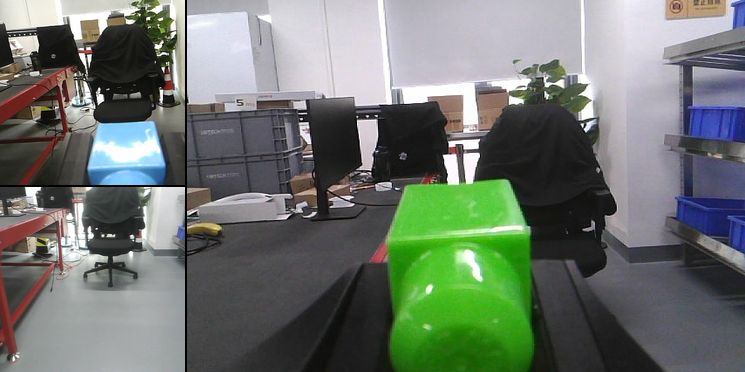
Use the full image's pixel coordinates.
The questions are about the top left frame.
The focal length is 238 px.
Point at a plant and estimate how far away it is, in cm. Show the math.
Position in the image: (152, 18)
Edge pixels: (136, 1), (174, 49)
Size in pixels = sqrt((174 - 136)**2 + (49 - 1)**2) = 61 px
True size ~ 78.4 cm
Depth = focal length * true size / size in pixels = 238 * 78.4 / 61 = 305.9 cm
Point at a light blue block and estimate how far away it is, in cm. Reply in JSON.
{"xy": [126, 160], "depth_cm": 8.4}
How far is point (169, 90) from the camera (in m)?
3.054
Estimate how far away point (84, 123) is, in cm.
281.2
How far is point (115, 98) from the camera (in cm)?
237.7
